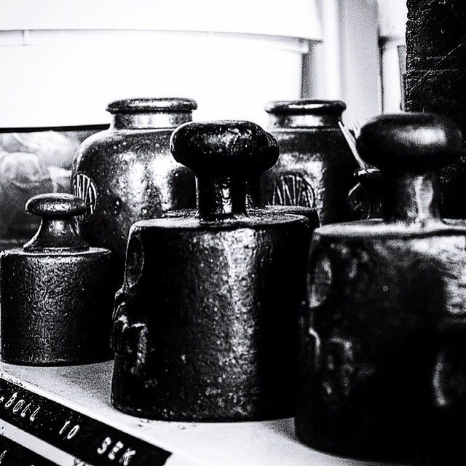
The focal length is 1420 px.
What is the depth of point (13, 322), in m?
0.583
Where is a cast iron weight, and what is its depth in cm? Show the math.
Pixel: (212, 293)
Edge pixels: (194, 420), (234, 121)
Size in the image = √((234 - 194)² + (420 - 121)²) = 302 px
Actual size ≈ 10.4 cm
Distance = focal length · actual size / size in the image = 1420 · 10.4 / 302 = 48.9 cm
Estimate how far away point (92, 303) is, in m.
0.583
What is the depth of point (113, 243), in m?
0.613
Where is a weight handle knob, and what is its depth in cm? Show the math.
Pixel: (411, 161)
Edge pixels: (409, 113), (412, 222)
Size in the image = √((412 - 409)² + (222 - 113)²) = 109 px
Actual size ≈ 3.4 cm
Distance = focal length · actual size / size in the image = 1420 · 3.4 / 109 = 44.3 cm
